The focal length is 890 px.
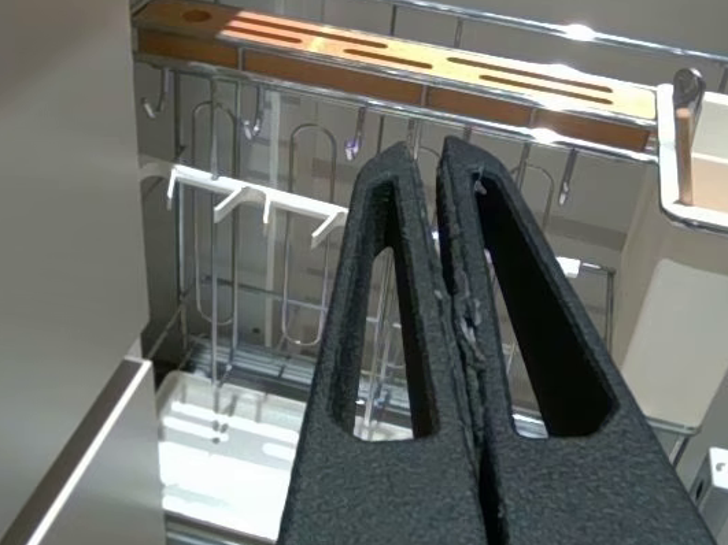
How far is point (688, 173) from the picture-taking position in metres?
0.494

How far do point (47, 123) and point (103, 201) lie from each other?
0.265 ft

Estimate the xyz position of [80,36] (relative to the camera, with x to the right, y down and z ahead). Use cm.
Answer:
(-12.8, -10.6, 39.1)

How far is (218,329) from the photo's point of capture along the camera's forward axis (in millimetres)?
905

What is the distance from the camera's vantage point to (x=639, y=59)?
29.62 inches

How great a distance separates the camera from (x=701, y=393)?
0.543 m

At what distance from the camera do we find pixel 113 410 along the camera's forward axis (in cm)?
53.6

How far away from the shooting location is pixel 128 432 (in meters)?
0.563

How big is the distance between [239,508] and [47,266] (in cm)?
42.2

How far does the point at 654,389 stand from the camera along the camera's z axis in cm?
55.0

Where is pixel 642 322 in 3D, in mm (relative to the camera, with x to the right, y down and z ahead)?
(161, 29, 523)

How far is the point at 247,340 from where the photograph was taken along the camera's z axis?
3.028 feet

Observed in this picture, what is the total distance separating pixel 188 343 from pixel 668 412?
492 millimetres

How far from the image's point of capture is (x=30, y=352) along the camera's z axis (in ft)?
1.369

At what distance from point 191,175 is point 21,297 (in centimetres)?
22.9

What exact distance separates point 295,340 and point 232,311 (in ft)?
0.264

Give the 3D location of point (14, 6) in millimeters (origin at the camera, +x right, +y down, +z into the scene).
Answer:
(-135, -102, 335)
